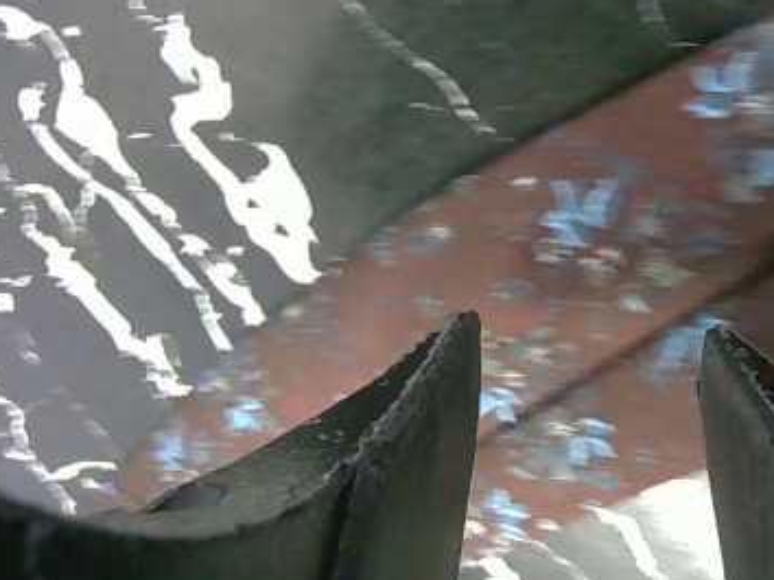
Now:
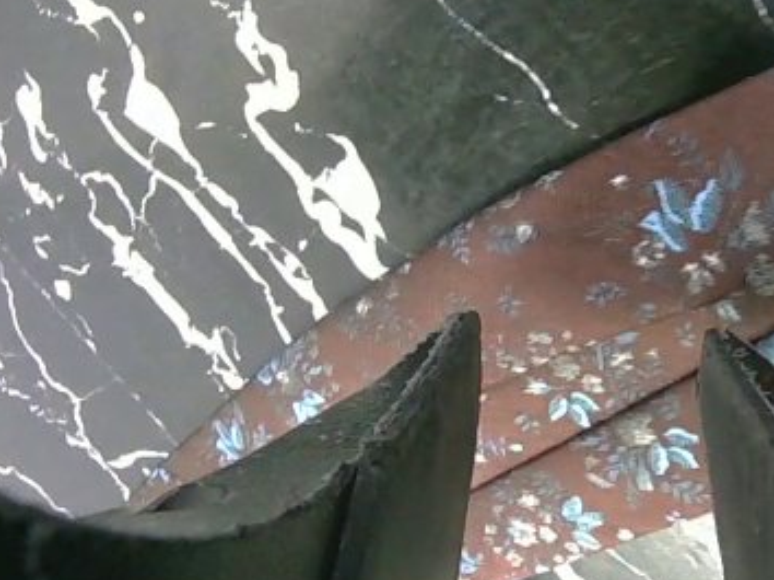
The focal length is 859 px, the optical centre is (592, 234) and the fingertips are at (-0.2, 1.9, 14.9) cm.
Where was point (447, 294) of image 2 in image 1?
[374, 296]
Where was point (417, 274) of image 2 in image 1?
[347, 277]
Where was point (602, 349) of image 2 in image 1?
[519, 344]
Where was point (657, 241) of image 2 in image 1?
[563, 239]
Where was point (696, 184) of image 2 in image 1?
[596, 183]
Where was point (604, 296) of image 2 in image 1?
[517, 293]
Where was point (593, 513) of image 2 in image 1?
[520, 505]
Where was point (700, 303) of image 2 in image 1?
[607, 296]
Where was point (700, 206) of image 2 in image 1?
[601, 204]
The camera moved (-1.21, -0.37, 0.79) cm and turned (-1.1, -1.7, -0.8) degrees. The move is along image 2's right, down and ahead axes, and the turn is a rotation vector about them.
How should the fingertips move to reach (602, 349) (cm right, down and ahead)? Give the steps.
Same point in image 1: (519, 344)
Lens distortion: small
Corrected for the turn = (519, 344) rotated by (1.1, 1.7, 0.8) degrees = (543, 326)
Disparity in x = 543 − 602 = -59 px
Pixels from centre = 543 − 592 = -49 px
Depth = (focal length × move right − pixels from centre × move ahead) ÷ disparity = (859 × (-1.21) − (-49) × 0.79) ÷ (-59) = (-1039.39 − (-38.71)) ÷ (-59) = -1000.68 ÷ (-59) = 17.0 cm
Right of the camera = (x − centre x) × depth ÷ focal length = (602 − 592) × 17.0 ÷ 859 = 0.2 cm
Down from the camera = (y − centre y) × depth ÷ focal length = (349 − 234) × 17.0 ÷ 859 = 2.3 cm
From the fingertips = (right, down, depth) − fingertips = (0.2, 2.3, 17.0) − (-0.2, 1.9, 14.9) = (0.4, 0.4, 2.1) cm
Is that point where the fingertips would close? maybe
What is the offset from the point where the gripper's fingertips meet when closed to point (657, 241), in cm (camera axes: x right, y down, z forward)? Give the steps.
Same point in image 1: (563, 239)
Lens distortion: small
Corrected for the turn = (563, 239) rotated by (1.1, 1.7, 0.8) degrees = (589, 222)
Disparity in x = 589 − 657 = -68 px
Pixels from centre = 589 − 592 = -3 px
Depth = (focal length × move right − pixels from centre × move ahead) ÷ disparity = (859 × (-1.21) − (-3) × 0.79) ÷ (-68) = (-1039.39 − (-2.37)) ÷ (-68) = -1037.02 ÷ (-68) = 15.3 cm
Right of the camera = (x − centre x) × depth ÷ focal length = (657 − 592) × 15.3 ÷ 859 = 1.2 cm
Down from the camera = (y − centre y) × depth ÷ focal length = (241 − 234) × 15.3 ÷ 859 = 0.1 cm
From the fingertips = (right, down, depth) − fingertips = (1.2, 0.1, 15.3) − (-0.2, 1.9, 14.9) = (1.4, -1.8, 0.4) cm
Is that point where the fingertips would close? no
